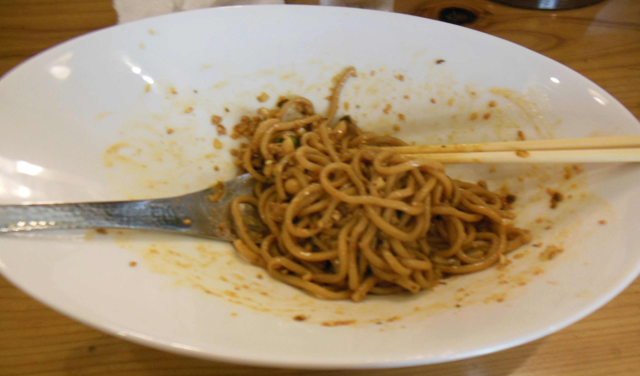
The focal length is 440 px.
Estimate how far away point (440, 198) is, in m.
0.189
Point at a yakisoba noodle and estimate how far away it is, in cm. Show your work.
Location: (360, 208)
Opposite edges: (237, 164), (503, 256)
Apparent size = √((503 − 237)² + (256 − 164)²) = 281 px
Actual size ≈ 12.0 cm
Distance = focal length × actual size / apparent size = 440 × 12.0 / 281 = 18.8 cm
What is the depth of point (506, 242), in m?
0.174
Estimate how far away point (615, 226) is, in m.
0.150
